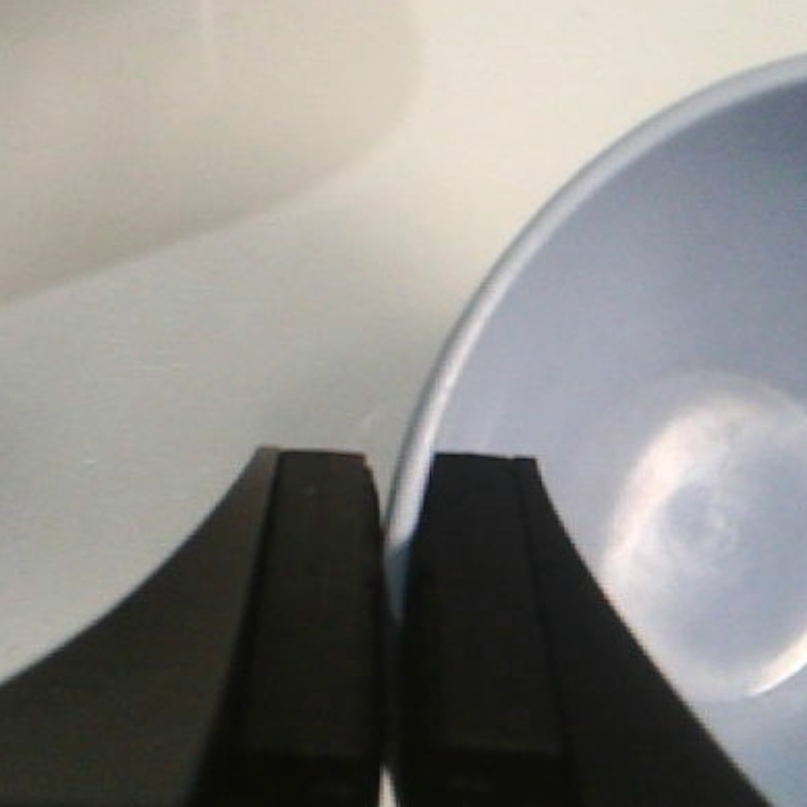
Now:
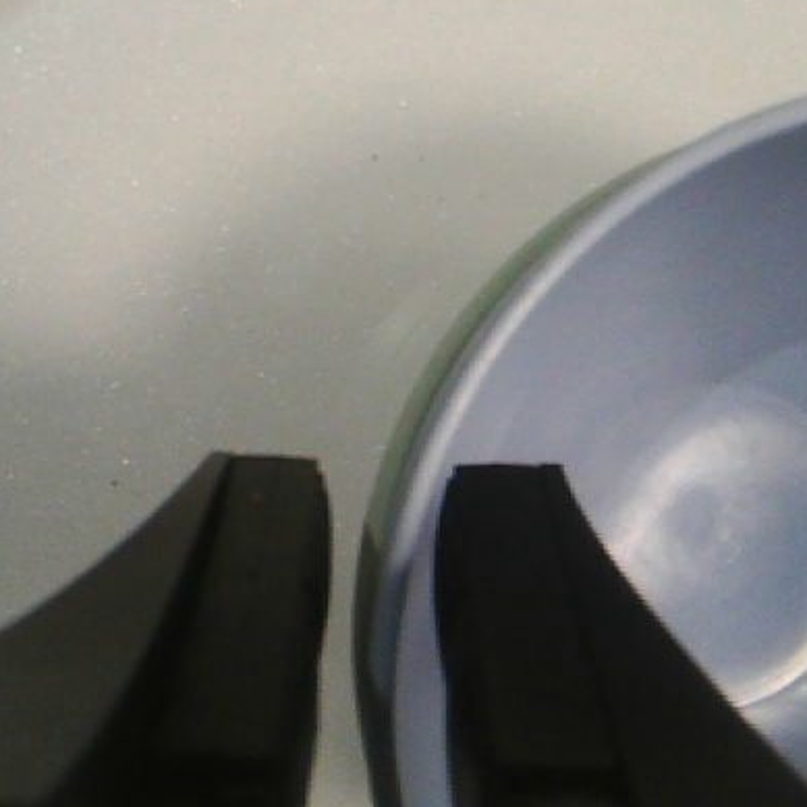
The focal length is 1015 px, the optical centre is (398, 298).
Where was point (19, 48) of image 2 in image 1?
[328, 195]
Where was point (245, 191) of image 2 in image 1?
[454, 287]
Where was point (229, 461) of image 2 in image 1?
on the gripper
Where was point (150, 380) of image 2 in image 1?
[391, 396]
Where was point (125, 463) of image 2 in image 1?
[374, 445]
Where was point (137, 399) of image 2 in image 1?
[383, 407]
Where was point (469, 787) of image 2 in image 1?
on the gripper
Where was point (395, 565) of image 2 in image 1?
moved
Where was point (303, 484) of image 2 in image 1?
on the gripper
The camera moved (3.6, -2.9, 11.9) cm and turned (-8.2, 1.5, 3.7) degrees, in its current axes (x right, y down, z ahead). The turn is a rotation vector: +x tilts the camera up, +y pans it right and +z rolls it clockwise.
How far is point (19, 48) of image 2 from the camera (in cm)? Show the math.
Same point in image 1: (328, 195)
Lens distortion: small
Corrected for the turn = (328, 195) rotated by (8.2, -1.5, -3.7) degrees = (288, 51)
Shift in x = 288 - 19 = 269 px
Pixels from centre = 288 - 398 = -110 px
Depth = (focal length × move right - pixels from centre × move ahead) / shift = (1015 × 3.6 - (-110) × 11.9) / 269 = (3654 - (-1309)) / 269 = 4963 / 269 = 18.4 cm
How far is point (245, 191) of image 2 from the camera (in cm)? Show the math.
Same point in image 1: (454, 287)
Lens distortion: small
Corrected for the turn = (454, 287) rotated by (8.2, -1.5, -3.7) degrees = (422, 138)
Shift in x = 422 - 245 = 177 px
Pixels from centre = 422 - 398 = 24 px
Depth = (focal length × move right - pixels from centre × move ahead) / shift = (1015 × 3.6 - 24 × 11.9) / 177 = (3654 - 285.6) / 177 = 3368.4 / 177 = 19.0 cm
